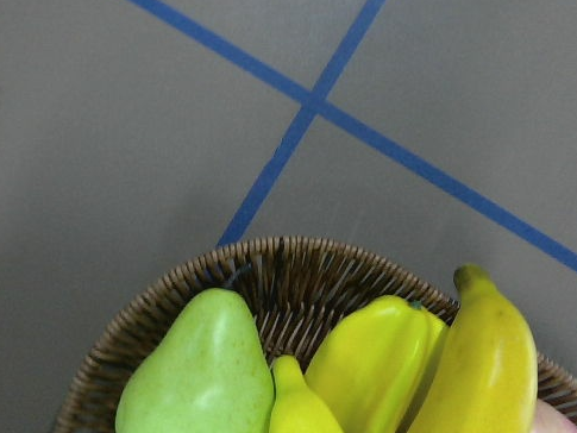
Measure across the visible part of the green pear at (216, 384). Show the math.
Actual span ≈ 6.7 cm
Endpoints: (126, 384), (273, 384)
Span in pixels = 273 - 126 = 147 px
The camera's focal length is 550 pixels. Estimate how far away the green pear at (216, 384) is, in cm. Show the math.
Depth = focal length · actual span / span in pixels = 550 · 6.7 / 147 = 25.1 cm
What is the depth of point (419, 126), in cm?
33.9
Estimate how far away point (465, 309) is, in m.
0.256
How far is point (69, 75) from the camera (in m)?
0.319
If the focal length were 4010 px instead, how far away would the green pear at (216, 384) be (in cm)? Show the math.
Depth = focal length · actual span / span in pixels = 4010 · 6.7 / 147 = 182.8 cm
